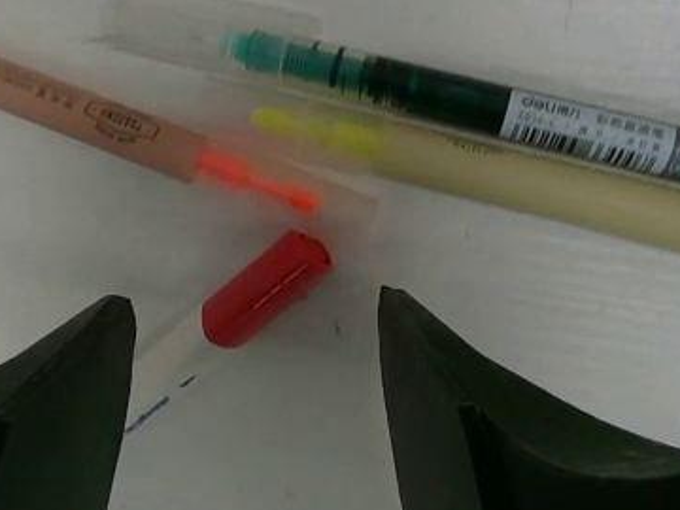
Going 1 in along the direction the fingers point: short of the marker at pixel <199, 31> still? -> Yep
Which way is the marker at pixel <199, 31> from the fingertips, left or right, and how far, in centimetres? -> Left 1.1 cm
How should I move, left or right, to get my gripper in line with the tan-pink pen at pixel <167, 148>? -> Left
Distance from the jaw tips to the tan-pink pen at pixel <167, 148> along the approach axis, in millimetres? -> Approximately 31 mm
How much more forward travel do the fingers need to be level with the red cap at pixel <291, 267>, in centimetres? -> Approximately 1.2 cm
